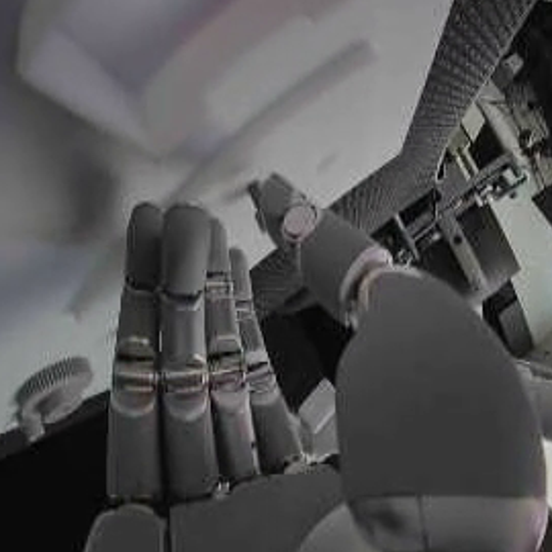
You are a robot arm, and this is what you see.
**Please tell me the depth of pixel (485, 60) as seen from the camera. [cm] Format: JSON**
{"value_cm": 16.3}

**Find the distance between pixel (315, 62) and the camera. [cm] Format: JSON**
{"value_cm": 9.4}

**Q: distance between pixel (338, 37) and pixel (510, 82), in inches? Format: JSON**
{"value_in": 102.1}

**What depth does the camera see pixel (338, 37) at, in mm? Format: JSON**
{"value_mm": 88}

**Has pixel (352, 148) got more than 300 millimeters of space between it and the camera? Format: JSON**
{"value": false}

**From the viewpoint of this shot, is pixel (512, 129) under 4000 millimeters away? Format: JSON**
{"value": true}

